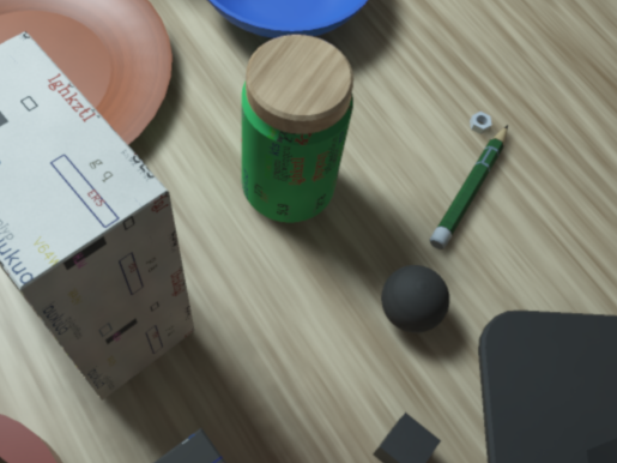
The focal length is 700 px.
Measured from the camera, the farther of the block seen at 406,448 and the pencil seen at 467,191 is the pencil.
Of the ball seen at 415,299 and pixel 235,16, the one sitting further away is pixel 235,16.
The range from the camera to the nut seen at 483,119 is 49.7 cm.
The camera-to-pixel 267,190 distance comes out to 41.5 cm.
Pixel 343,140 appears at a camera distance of 39.1 cm.
